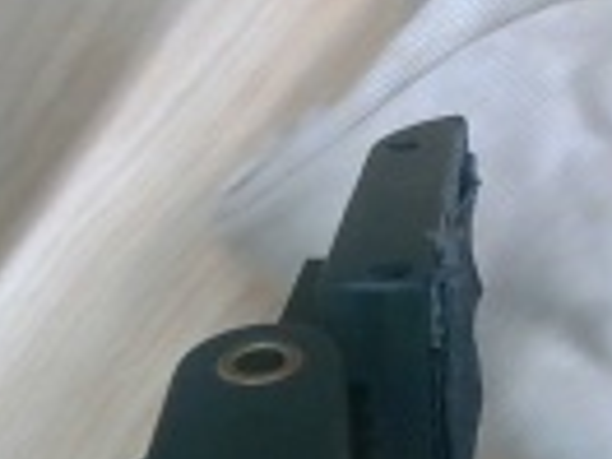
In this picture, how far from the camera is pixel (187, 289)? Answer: roughly 17 cm
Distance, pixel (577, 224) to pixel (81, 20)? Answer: roughly 9 cm
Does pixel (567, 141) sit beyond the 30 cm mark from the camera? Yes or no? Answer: no
